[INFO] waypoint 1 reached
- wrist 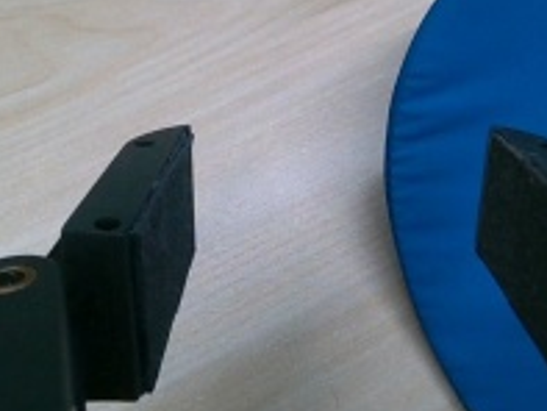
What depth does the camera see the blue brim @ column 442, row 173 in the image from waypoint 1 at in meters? 0.138 metres
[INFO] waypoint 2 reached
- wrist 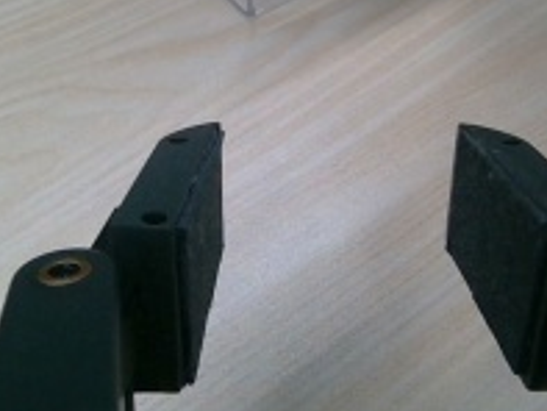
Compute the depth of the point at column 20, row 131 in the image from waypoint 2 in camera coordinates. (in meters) 0.176 metres
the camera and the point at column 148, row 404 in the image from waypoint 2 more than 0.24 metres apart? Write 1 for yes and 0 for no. 0
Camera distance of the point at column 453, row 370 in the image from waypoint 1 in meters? 0.130 metres
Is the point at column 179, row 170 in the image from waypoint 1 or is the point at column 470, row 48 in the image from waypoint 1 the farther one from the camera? the point at column 470, row 48 in the image from waypoint 1
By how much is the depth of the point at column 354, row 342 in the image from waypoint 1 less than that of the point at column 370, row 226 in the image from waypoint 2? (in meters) 0.021 metres
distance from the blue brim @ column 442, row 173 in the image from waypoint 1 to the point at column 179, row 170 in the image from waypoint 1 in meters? 0.069 metres
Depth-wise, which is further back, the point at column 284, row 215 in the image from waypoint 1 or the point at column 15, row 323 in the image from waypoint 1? the point at column 284, row 215 in the image from waypoint 1
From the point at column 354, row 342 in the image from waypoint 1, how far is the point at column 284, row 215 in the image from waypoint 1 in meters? 0.035 metres
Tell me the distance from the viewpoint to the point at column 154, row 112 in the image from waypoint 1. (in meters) 0.163 metres
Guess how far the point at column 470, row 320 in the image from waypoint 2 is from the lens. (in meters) 0.142 metres
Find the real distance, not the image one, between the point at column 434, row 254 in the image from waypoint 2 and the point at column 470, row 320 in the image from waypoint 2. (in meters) 0.019 metres
